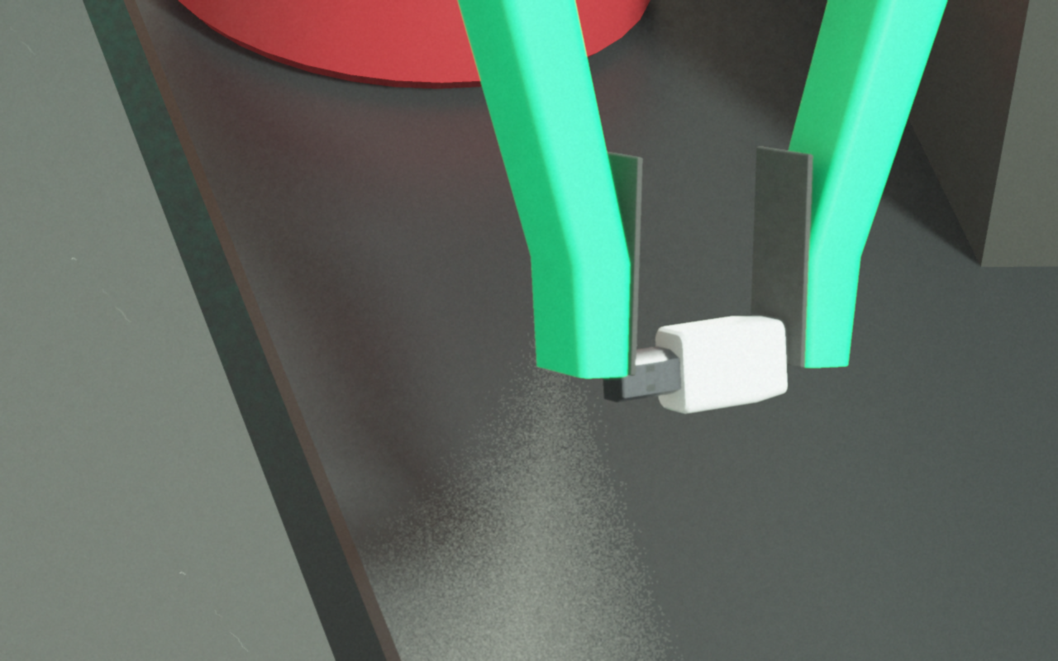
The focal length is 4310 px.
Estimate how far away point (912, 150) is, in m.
1.01
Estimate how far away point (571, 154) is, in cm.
73.9
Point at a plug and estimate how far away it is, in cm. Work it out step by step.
Location: (707, 365)
Opposite edges: (603, 380), (784, 353)
Size in the image = √((784 − 603)² + (380 − 353)²) = 183 px
Actual size ≈ 3.4 cm
Depth = focal length × actual size / size in the image = 4310 × 3.4 / 183 = 80.1 cm
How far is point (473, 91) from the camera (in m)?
1.01
